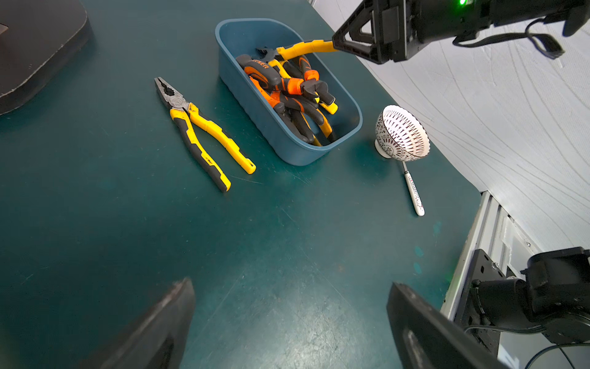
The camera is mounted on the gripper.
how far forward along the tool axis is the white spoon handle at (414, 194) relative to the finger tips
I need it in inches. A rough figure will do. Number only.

11

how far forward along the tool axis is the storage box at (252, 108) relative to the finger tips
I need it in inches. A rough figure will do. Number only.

10

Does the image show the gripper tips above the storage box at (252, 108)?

no

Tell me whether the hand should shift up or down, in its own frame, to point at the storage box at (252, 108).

up

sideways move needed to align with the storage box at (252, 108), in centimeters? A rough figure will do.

left 6

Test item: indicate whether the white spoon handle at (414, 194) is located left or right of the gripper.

right

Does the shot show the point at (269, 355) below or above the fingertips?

below

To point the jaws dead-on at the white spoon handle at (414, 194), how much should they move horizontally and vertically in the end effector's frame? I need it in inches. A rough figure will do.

right 9, down 4

